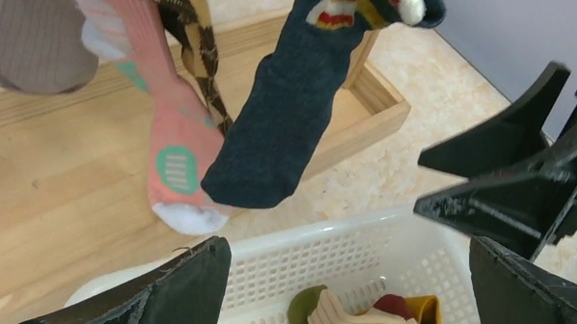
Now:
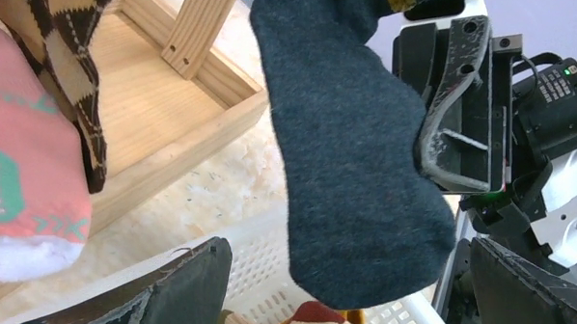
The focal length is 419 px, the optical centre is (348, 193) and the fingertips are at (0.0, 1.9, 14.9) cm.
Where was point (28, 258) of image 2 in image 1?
[195, 221]
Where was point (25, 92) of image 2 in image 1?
[199, 112]
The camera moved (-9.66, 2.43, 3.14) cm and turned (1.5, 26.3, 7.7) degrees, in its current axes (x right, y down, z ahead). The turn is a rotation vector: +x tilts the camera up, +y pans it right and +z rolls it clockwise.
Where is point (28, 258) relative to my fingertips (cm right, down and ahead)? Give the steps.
In image 1: (195, 221)
Lens distortion: small
Corrected for the turn = (195, 221) rotated by (-1.5, -26.3, -7.7) degrees = (-83, 288)
Parallax in x = -83 - 28 = -111 px
Pixels from centre = -83 - 348 = -431 px
Depth = (focal length * move right - pixels from centre * move ahead) / parallax = (419 * (-9.66) - (-431) * 3.14) / (-111) = (-4047.54 - (-1353.34)) / (-111) = -2694.2 / (-111) = 24.3 cm
Right of the camera ≈ -18.9 cm
Down from the camera ≈ 3.8 cm
From the fingertips = (right, down, depth) - fingertips = (-18.9, 3.8, 24.3) - (0.0, 1.9, 14.9) = (-18.9, 1.9, 9.4) cm
Is that point where the fingertips would close? no
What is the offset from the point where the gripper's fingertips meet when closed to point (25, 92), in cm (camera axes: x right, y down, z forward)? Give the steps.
In image 1: (199, 112)
Lens distortion: small
Corrected for the turn = (199, 112) rotated by (-1.5, -26.3, -7.7) degrees = (-96, 141)
Parallax in x = -96 - 25 = -121 px
Pixels from centre = -96 - 348 = -444 px
Depth = (focal length * move right - pixels from centre * move ahead) / parallax = (419 * (-9.66) - (-444) * 3.14) / (-121) = (-4047.54 - (-1394.16)) / (-121) = -2653.38 / (-121) = 21.9 cm
Right of the camera ≈ -17.1 cm
Down from the camera ≈ -5.4 cm
From the fingertips = (right, down, depth) - fingertips = (-17.1, -5.4, 21.9) - (0.0, 1.9, 14.9) = (-17.1, -7.3, 7.0) cm
Is that point where the fingertips would close? no
